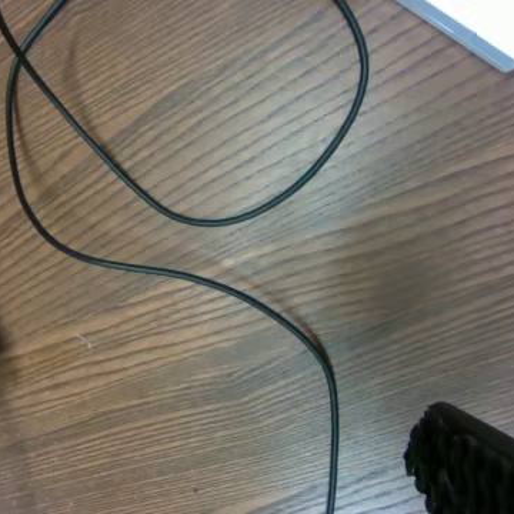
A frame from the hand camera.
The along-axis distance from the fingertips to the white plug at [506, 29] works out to 18.9 centimetres.
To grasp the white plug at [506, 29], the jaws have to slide right.
